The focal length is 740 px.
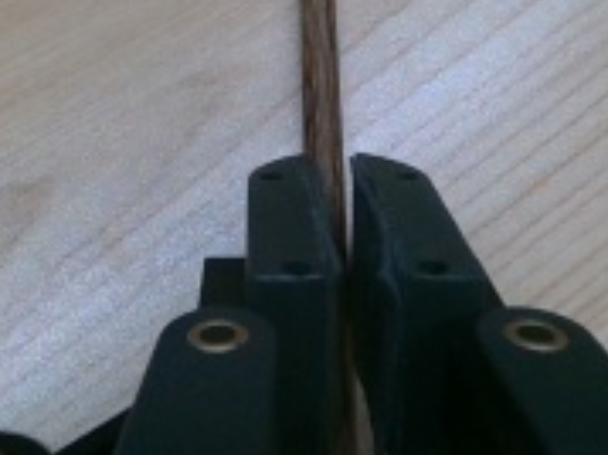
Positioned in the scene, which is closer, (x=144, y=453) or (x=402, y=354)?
(x=144, y=453)

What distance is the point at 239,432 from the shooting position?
0.200 feet

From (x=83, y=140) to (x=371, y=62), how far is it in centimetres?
5.1

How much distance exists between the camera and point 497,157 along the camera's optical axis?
0.121m

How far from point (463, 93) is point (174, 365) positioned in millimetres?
77

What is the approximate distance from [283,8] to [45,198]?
0.053 m

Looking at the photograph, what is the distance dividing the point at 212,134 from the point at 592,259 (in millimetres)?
63

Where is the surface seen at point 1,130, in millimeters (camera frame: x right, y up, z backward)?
(-51, 16, -121)

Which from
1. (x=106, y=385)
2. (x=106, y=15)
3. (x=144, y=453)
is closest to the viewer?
(x=144, y=453)

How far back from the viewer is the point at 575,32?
0.130 metres

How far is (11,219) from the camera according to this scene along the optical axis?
11.5 centimetres

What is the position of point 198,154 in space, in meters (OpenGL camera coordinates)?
(-0.017, 0.012, -0.120)

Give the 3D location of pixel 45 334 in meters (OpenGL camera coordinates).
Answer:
(-0.039, -0.016, -0.109)

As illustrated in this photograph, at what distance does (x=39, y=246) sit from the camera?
11.4 cm

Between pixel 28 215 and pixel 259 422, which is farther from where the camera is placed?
pixel 28 215

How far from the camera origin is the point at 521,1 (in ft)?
0.432

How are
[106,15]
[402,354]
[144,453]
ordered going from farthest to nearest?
[106,15]
[402,354]
[144,453]

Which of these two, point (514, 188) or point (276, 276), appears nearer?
point (276, 276)

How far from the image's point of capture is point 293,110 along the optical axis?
123 mm

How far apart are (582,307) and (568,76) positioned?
40mm

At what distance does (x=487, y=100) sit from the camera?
0.125 m

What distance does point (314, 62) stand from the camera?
0.415ft
